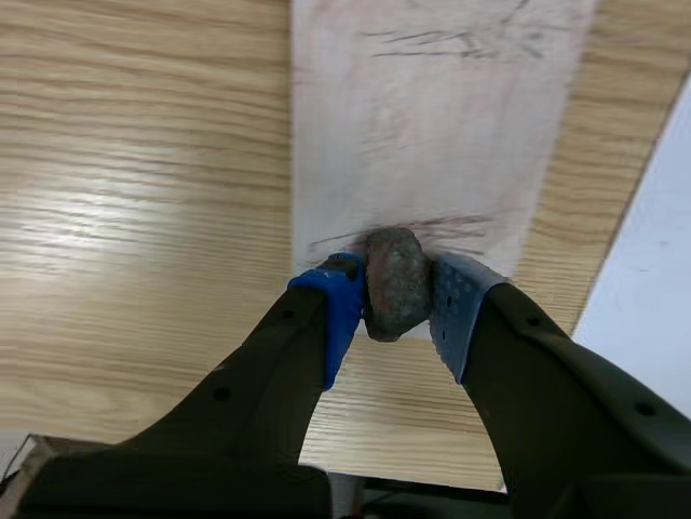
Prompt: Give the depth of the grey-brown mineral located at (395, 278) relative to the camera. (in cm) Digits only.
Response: 12.8

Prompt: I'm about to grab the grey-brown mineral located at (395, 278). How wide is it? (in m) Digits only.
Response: 0.020

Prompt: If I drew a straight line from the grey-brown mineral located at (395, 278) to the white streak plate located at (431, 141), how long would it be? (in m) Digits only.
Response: 0.044

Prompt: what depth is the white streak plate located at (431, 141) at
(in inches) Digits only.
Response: 3.9

